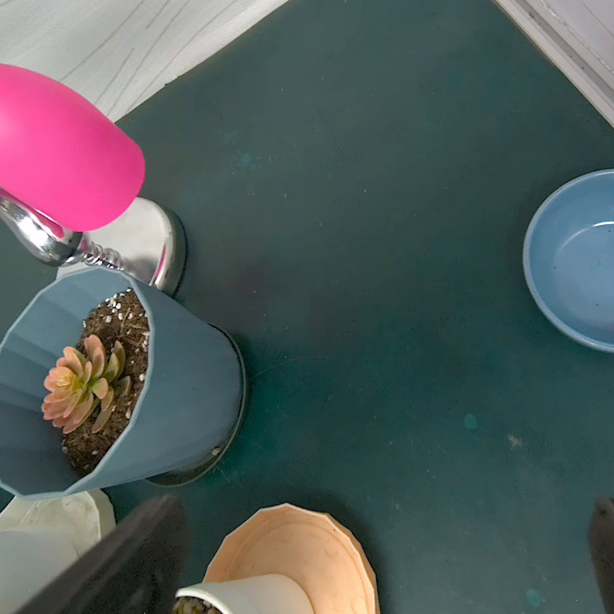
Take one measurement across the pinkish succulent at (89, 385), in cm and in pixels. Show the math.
Real size ≈ 4.5 cm
Edge pixels: (57, 363), (113, 402)
Size in pixels = √((113 - 57)² + (402 - 363)²) = 68 px
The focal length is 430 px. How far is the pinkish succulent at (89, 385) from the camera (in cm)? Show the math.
Distance = focal length · real size / size in pixels = 430 · 4.5 / 68 = 28.5 cm
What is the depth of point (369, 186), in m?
0.405
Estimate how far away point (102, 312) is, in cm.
32.6
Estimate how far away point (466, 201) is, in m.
0.371
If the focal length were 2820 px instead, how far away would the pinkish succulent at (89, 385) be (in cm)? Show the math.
Distance = focal length · real size / size in pixels = 2820 · 4.5 / 68 = 186.6 cm
